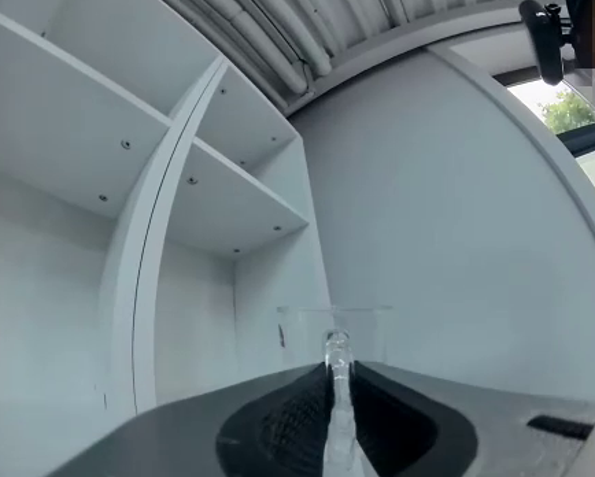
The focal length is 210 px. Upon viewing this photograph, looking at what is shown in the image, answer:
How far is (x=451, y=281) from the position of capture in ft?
1.598

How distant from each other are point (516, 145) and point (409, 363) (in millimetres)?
844

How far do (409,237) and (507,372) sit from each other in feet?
1.659

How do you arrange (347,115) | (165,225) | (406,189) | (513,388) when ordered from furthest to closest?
(347,115), (406,189), (513,388), (165,225)

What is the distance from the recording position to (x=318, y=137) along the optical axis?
3.632ft

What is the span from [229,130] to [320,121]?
0.800 metres

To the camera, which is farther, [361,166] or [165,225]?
[361,166]

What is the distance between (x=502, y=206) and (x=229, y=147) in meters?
0.847

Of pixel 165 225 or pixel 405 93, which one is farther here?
pixel 405 93

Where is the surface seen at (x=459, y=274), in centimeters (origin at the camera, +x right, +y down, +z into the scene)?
(46.5, 9.8, 47.8)

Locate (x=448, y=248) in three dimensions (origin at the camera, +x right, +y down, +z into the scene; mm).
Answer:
(455, 23, 523)

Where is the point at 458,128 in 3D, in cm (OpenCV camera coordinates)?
(61.0, -46.1, 62.6)

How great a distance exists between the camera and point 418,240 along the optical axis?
0.594 m

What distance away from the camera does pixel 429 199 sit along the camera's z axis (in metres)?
0.615

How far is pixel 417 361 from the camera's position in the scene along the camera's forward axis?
47.0cm

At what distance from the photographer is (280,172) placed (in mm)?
566

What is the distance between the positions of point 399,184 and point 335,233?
1.026 ft

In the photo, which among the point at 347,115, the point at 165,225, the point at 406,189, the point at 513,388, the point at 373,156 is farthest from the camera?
the point at 347,115

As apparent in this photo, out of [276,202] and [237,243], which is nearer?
[276,202]

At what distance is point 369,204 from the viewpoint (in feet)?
2.483

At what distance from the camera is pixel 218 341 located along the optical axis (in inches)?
16.26

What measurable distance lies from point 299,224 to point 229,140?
0.352 meters

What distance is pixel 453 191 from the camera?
570 millimetres
